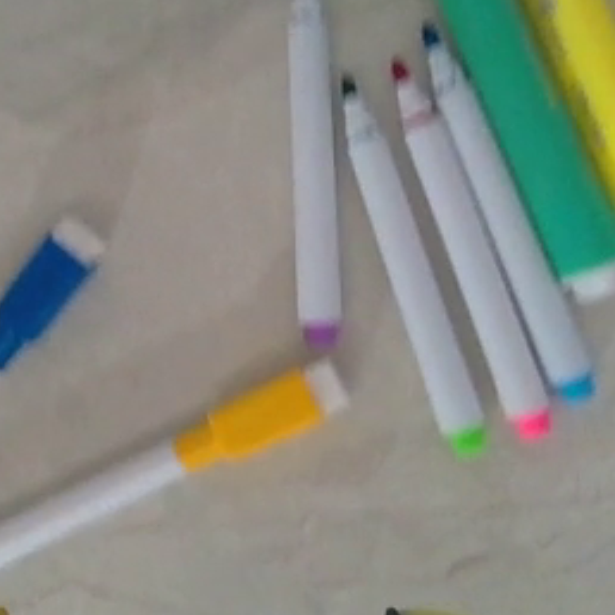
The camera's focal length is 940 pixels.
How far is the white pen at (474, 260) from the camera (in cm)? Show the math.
Physical size ≈ 8.7 cm
Endpoints: (401, 60), (538, 437)
Apparent size = √((538 - 401)² + (437 - 60)²) = 401 px
Distance from the camera = focal length × physical size / apparent size = 940 × 8.7 / 401 = 20.4 cm
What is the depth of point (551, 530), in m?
0.21
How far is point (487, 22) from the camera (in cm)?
19.5
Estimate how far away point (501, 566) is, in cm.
21.2
